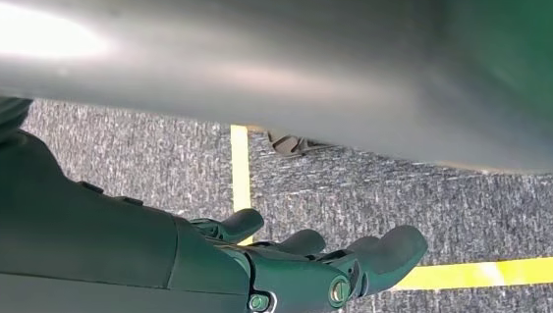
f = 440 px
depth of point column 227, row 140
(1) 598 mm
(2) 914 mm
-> 2
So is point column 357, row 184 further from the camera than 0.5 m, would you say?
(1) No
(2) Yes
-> 2
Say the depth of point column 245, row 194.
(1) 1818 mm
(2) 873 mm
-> 2
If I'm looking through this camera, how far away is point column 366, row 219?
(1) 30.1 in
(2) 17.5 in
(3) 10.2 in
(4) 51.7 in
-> 1
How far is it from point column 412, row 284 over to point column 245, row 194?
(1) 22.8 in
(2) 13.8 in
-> 2
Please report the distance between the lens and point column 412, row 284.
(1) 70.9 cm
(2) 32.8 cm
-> 1
